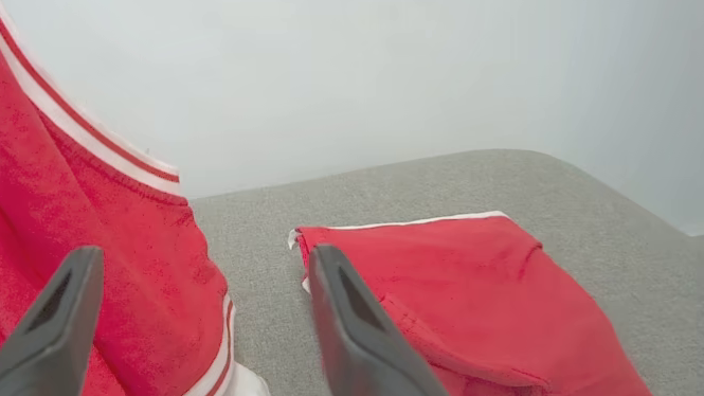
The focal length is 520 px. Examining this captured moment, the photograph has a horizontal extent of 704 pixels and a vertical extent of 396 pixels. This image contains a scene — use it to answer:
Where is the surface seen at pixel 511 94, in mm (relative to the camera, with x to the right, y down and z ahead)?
(195, -130, 722)

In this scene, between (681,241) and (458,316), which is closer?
(458,316)

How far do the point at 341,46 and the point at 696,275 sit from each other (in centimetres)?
40.3

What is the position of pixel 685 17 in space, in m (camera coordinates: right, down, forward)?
(0.399, -0.220, 0.735)

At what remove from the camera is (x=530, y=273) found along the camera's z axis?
13.72 inches

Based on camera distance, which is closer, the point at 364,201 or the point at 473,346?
the point at 473,346

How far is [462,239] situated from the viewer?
0.35 m

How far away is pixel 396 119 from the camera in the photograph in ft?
2.28

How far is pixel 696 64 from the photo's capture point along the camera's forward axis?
30.34 inches

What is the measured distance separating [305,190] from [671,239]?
11.17 inches

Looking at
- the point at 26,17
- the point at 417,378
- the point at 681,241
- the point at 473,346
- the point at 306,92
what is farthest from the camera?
the point at 306,92

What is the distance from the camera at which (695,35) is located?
75.1cm

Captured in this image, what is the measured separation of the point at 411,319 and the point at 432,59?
18.79 inches

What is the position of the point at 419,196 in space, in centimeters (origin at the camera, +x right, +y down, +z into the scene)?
(5.7, -0.1, 48.9)

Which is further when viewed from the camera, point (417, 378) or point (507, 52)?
point (507, 52)

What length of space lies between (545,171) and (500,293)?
0.838ft

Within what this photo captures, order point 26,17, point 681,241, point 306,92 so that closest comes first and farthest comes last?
point 681,241, point 26,17, point 306,92

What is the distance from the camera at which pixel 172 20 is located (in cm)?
55.9

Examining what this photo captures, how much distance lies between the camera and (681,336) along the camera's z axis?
1.136 feet

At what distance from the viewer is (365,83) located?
660 millimetres

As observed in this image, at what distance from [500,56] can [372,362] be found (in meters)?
0.66

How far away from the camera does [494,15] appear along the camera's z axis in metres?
0.67

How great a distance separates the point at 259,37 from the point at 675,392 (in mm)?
489
